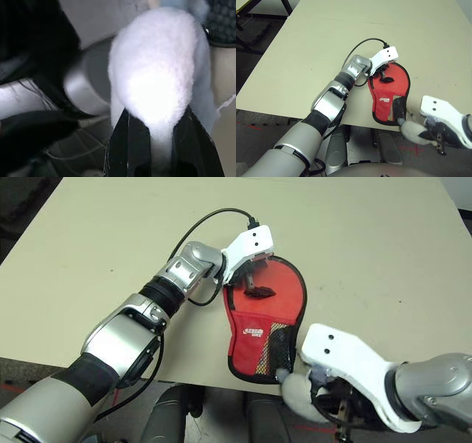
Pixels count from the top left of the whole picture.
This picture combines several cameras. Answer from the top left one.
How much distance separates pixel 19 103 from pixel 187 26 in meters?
1.164

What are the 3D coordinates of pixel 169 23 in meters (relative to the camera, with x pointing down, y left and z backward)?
(-0.029, -0.023, -0.104)

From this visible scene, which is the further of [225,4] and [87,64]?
[87,64]

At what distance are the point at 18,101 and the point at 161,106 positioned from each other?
1.162m

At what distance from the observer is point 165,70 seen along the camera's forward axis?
0.098 m

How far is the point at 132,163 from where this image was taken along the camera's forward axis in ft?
0.269

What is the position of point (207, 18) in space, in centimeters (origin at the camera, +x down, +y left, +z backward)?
(-3.5, -4.5, -11.7)

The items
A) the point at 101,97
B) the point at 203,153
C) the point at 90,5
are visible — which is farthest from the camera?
the point at 90,5

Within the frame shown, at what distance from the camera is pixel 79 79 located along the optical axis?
276 mm

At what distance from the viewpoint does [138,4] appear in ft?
2.828

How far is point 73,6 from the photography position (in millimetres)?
963

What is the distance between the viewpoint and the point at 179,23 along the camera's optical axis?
10.4 cm

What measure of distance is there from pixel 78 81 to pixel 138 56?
0.597 ft

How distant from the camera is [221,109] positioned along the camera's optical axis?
0.128 metres

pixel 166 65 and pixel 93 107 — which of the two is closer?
pixel 166 65

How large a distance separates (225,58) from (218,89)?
0.056 ft

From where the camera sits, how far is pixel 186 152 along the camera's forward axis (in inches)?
3.32

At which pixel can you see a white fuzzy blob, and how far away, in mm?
[157, 73], 98 mm
